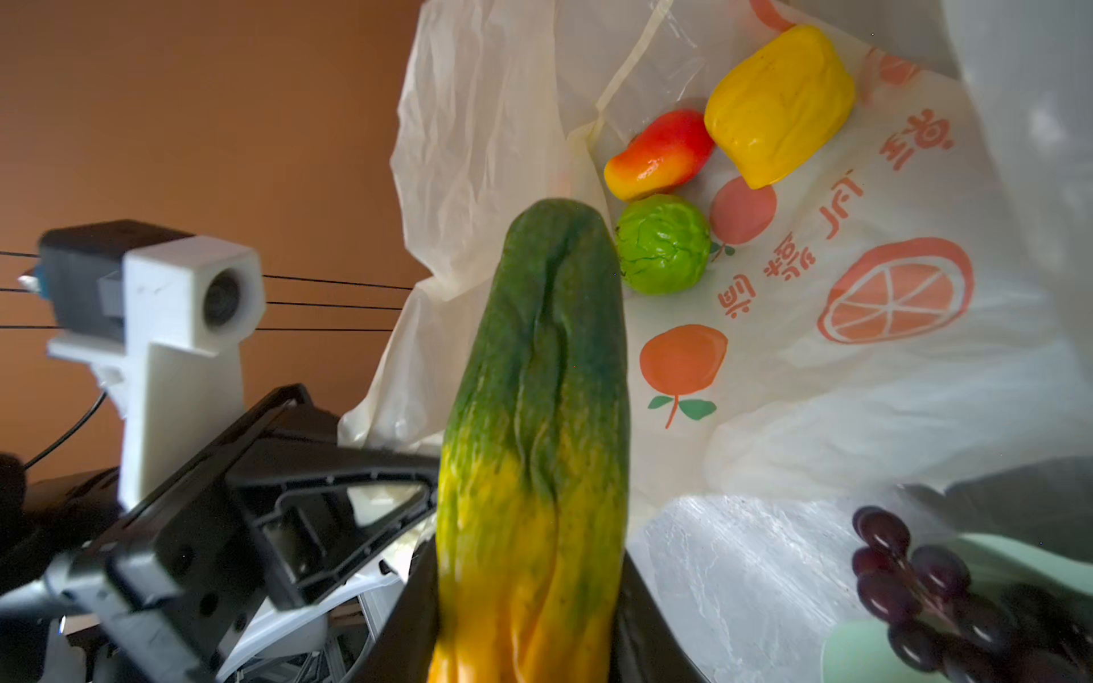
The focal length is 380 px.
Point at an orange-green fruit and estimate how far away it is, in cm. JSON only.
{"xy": [537, 437], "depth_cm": 7.6}
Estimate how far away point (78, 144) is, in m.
0.37
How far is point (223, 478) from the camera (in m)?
0.13
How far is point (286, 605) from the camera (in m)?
0.15
